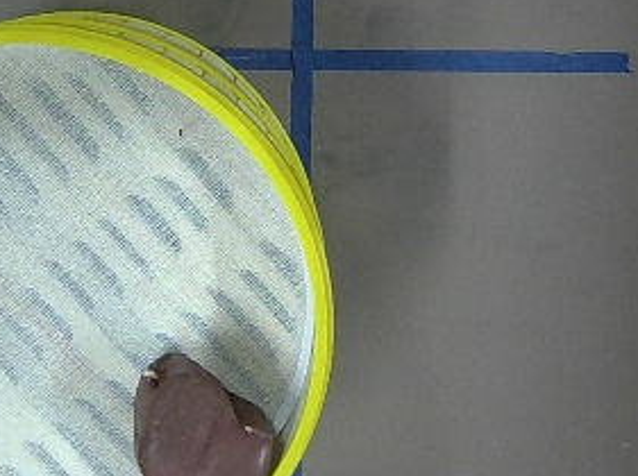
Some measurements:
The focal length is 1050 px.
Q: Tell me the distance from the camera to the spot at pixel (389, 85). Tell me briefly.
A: Close to 49.1 cm.
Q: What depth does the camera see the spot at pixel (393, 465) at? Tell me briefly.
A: Somewhere near 53.7 cm.
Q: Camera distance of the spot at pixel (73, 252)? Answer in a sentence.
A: The spot at pixel (73, 252) sits about 41.0 cm away.
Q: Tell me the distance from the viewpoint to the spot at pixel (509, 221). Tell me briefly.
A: Close to 51.1 cm.
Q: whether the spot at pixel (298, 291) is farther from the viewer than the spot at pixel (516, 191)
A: No
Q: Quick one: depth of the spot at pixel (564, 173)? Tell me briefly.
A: About 50.7 cm.
